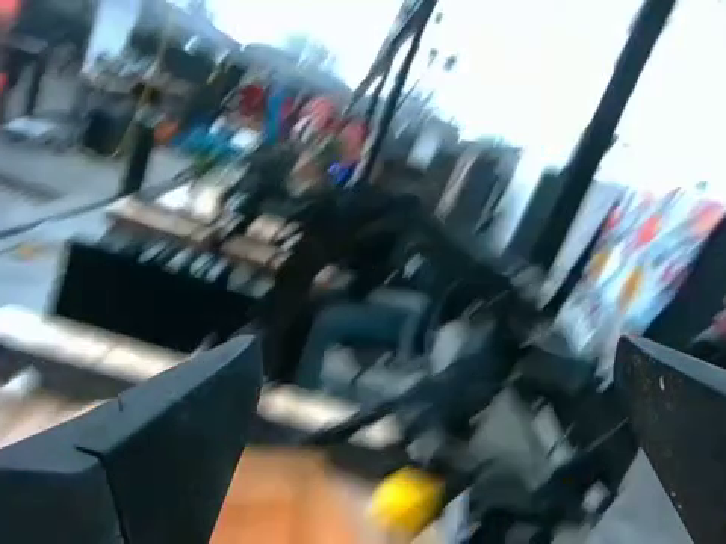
What is the depth value of pixel (534, 244)?
Answer:
68.5 centimeters
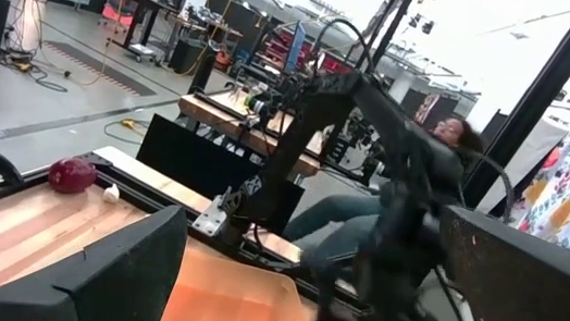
What is the depth value of pixel (493, 15)?
Answer:
425.2 centimeters
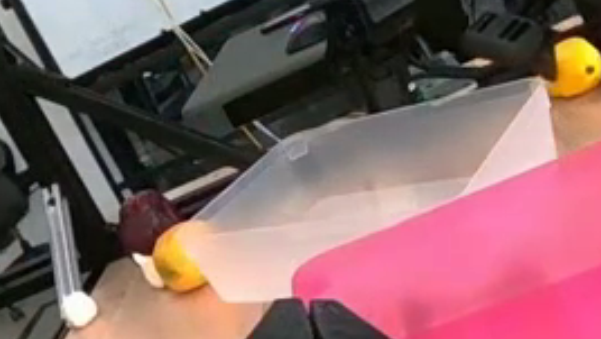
What is the depth value of pixel (126, 7)?
Answer:
353.4 centimeters
